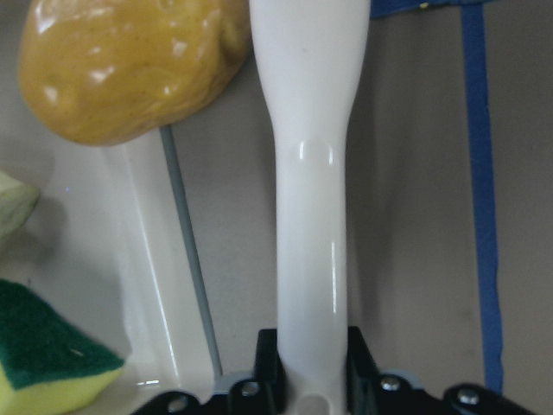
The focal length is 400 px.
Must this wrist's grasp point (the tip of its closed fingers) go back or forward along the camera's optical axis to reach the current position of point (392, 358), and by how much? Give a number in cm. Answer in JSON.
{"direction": "forward", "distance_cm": 3.4}

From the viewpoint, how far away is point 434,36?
0.582 feet

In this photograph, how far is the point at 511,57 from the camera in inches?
6.95

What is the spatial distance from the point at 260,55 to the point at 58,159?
12.0 cm

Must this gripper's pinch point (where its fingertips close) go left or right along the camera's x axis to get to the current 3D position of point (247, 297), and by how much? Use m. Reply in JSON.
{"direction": "left", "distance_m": 0.027}

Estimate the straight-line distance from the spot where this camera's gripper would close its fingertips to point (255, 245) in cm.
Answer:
5.7

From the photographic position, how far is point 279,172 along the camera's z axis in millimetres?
130

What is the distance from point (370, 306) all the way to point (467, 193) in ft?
0.227

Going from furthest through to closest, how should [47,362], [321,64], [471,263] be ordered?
[471,263]
[47,362]
[321,64]

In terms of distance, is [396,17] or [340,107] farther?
[396,17]

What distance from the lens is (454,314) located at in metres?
0.190

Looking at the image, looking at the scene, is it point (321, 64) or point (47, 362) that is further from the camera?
point (47, 362)

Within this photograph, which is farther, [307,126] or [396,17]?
[396,17]

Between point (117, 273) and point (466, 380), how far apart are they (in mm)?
178

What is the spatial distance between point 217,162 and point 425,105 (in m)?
0.099

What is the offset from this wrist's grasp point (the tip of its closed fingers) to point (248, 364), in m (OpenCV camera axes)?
(-0.027, 0.021, 0.042)

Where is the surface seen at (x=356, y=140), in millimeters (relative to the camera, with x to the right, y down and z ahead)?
(36, -31, 184)

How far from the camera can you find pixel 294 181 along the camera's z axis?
0.126 metres

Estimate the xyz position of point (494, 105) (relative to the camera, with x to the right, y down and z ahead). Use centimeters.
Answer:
(9.7, -4.7, 17.9)

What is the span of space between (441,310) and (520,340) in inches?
1.61

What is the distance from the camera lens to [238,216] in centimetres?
19.3

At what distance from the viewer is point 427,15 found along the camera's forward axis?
0.176m

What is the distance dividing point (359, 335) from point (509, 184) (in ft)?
0.334

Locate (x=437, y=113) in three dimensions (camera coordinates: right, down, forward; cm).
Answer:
(7.2, -4.3, 18.1)

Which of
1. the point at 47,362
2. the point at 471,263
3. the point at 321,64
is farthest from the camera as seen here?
the point at 471,263

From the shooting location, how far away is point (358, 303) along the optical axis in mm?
193

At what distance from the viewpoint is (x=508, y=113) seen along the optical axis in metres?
0.179
